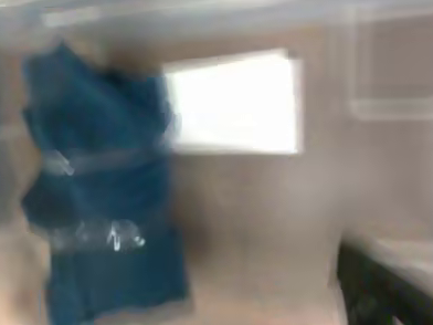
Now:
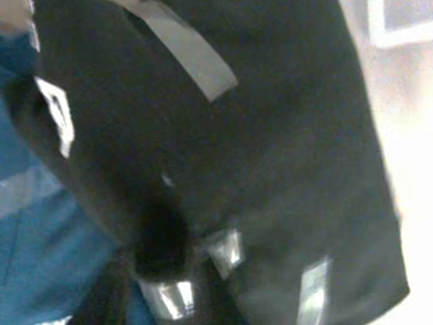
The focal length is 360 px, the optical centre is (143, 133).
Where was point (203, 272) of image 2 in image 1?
on the gripper
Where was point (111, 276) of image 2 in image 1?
on the gripper
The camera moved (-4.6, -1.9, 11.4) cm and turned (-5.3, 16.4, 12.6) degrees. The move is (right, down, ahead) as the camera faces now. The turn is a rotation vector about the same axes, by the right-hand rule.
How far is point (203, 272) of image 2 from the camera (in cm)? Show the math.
Same point in image 1: it moves with the camera, so can't triangulate
Estimated depth: about 7.5 cm
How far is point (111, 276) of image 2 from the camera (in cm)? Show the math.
Same point in image 1: it moves with the camera, so can't triangulate
Estimated depth: about 7.4 cm
